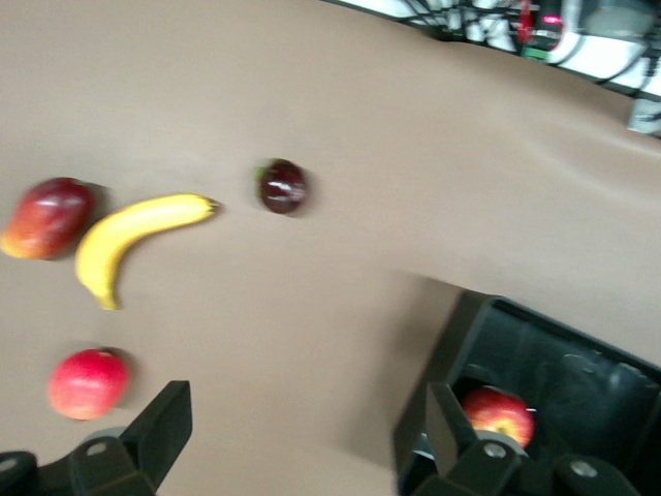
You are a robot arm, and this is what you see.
1. the depth at the banana at (129, 238)? Give it in centimetres. Reply in plain English.
That's 46.9 cm.
2. Give the depth of the red pomegranate at (88, 383) relative to the camera. Give it in centimetres. Reply in plain English.
Looks like 45.3 cm.
3. Measure the red-and-yellow mango at (46, 216) to the banana at (129, 238), straight line. Give it in centimetres. Reply in plain English.
Approximately 8.8 cm.
